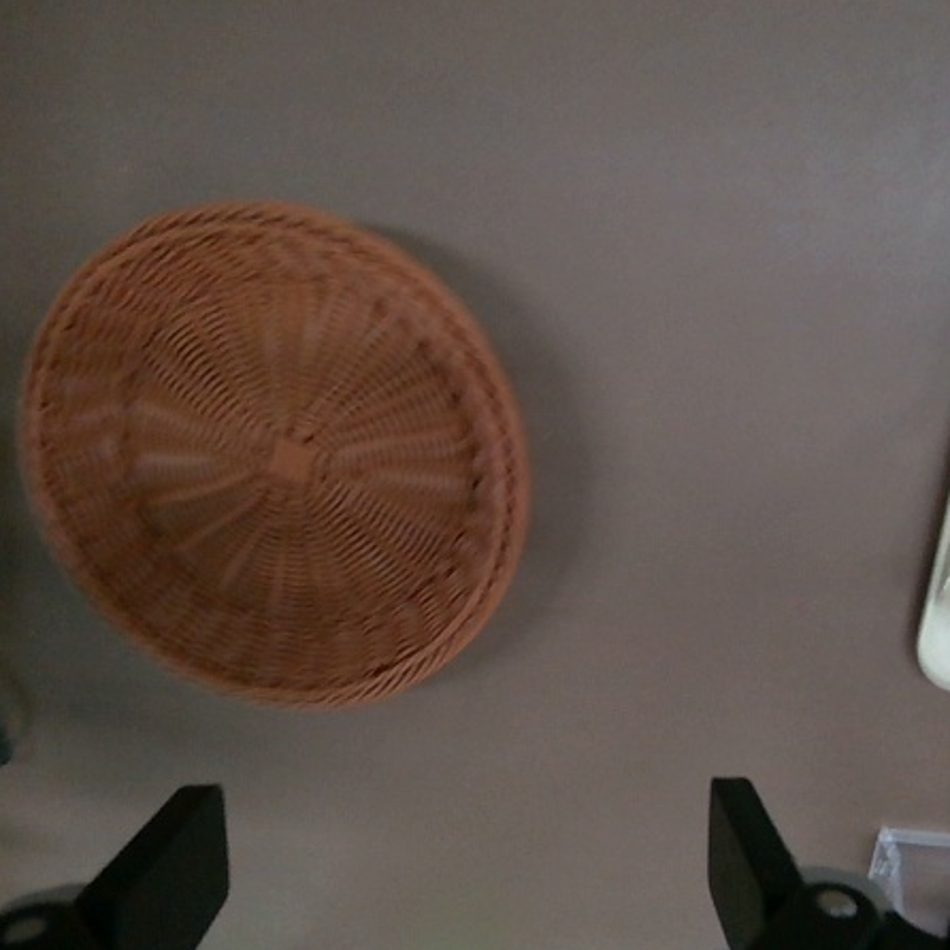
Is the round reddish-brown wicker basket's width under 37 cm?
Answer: yes
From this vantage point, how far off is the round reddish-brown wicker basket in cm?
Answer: 50.4 cm.
